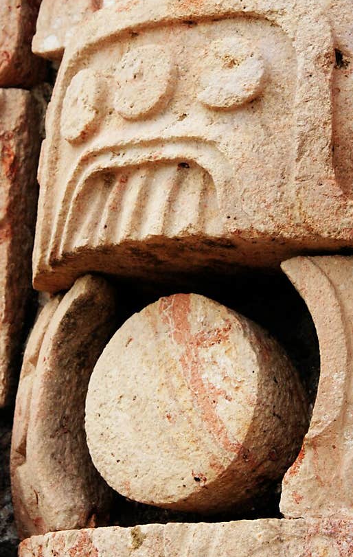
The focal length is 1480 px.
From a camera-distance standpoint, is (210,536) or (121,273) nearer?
(210,536)

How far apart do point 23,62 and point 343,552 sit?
1.44m

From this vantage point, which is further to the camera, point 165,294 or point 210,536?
point 165,294

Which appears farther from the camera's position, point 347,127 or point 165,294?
point 165,294

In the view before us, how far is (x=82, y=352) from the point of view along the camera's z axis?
3042 millimetres

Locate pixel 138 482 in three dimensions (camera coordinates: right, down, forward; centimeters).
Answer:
(-7, 37, 273)

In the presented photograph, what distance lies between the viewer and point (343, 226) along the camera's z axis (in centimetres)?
257

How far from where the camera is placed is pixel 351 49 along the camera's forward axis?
105 inches

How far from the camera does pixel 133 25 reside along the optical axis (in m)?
2.83

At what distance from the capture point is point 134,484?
2734mm

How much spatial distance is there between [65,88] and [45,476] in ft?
2.54

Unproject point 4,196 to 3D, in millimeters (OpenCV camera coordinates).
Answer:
(-377, -179, 3249)

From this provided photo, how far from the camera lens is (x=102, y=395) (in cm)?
282

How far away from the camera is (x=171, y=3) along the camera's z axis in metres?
2.79

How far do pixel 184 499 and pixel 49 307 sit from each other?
0.61m

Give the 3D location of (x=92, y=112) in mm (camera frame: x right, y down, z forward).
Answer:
(-161, -318, 2823)

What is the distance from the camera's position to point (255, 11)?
2.69 metres

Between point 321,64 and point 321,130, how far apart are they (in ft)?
0.41

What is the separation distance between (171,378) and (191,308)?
14 centimetres

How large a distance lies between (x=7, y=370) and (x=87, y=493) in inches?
14.7

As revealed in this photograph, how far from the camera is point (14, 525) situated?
3092mm
